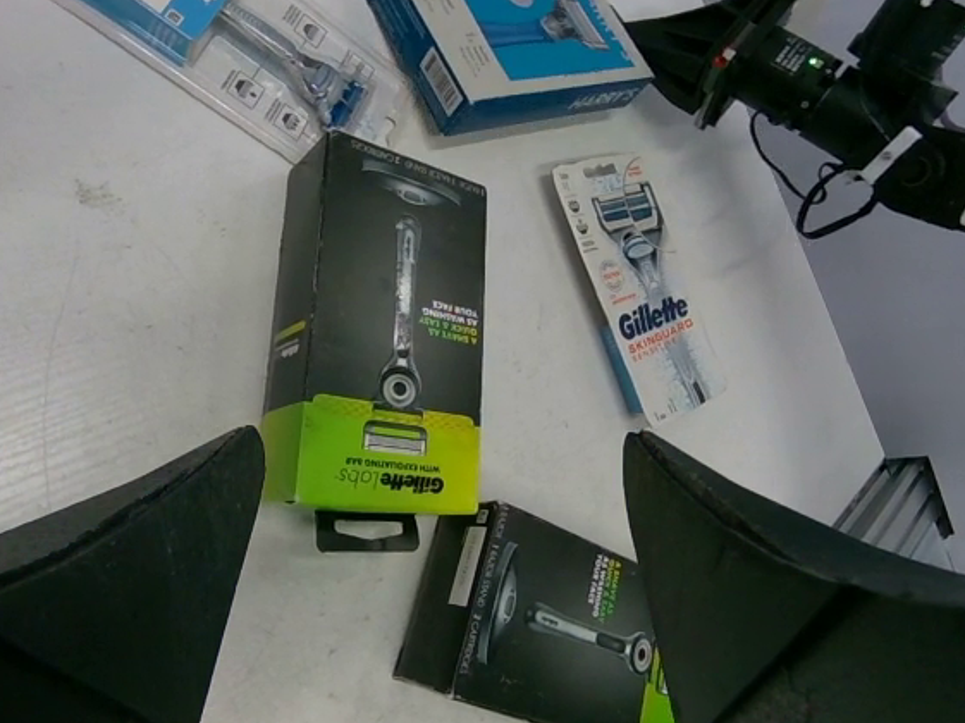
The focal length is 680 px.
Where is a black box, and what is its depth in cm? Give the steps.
Position in the image: (530, 622)
Edge pixels: (537, 722), (592, 544)
Size in pixels = √((592 − 537)² + (722 − 544)²) = 186 px
Real size ≈ 9.4 cm
Distance from the camera = focal length × real size / size in pixels = 680 × 9.4 / 186 = 34.4 cm
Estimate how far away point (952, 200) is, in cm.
42.6
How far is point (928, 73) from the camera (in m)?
0.437
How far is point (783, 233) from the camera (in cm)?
67.9
